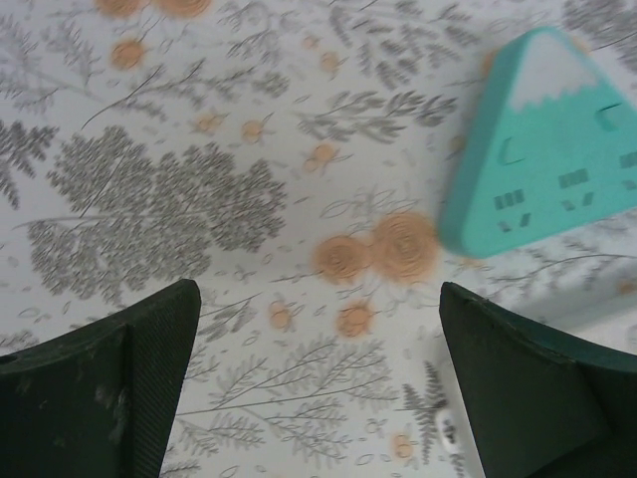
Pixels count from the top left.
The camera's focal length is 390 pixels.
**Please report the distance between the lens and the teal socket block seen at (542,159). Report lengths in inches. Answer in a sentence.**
The teal socket block seen at (542,159) sits 8.6 inches from the camera.

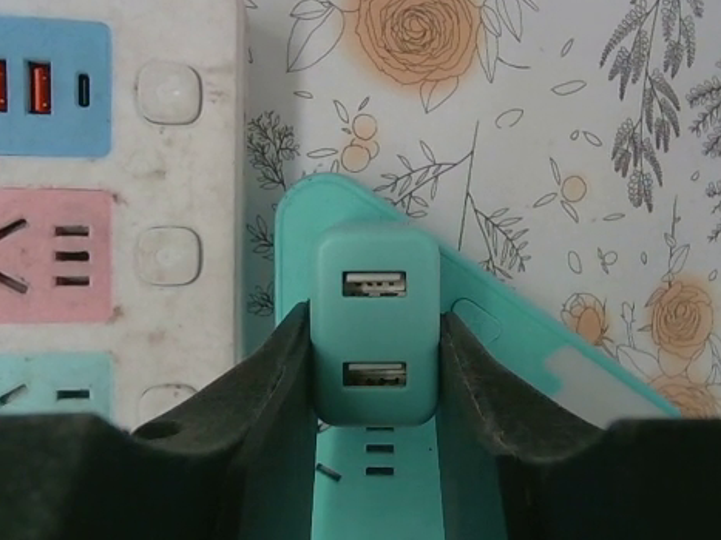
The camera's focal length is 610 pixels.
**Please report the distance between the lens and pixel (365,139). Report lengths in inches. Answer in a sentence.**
Pixel (365,139) sits 7.7 inches from the camera.

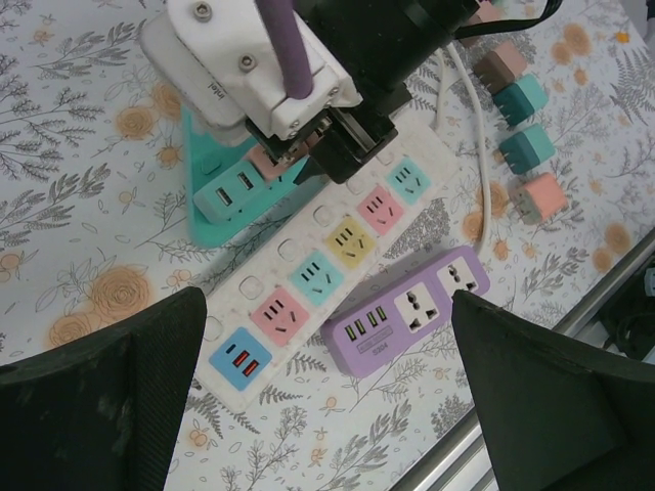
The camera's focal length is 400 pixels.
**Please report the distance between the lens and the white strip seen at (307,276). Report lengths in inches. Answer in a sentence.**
The white strip seen at (307,276) sits 12.6 inches from the camera.

